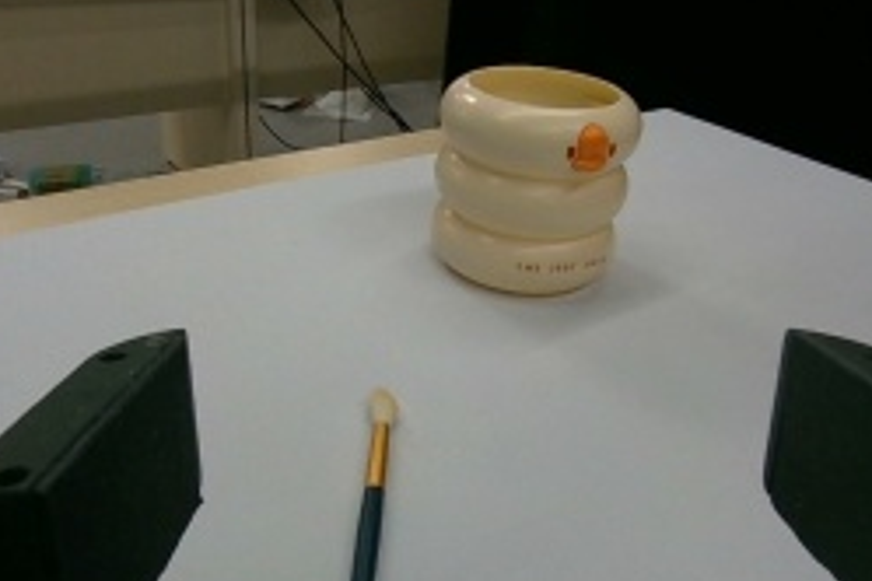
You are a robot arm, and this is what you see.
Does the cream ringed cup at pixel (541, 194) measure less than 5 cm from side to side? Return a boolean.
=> false
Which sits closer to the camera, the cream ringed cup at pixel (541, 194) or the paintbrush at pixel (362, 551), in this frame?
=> the paintbrush
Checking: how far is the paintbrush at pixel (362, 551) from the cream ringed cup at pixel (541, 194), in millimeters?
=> 200 mm
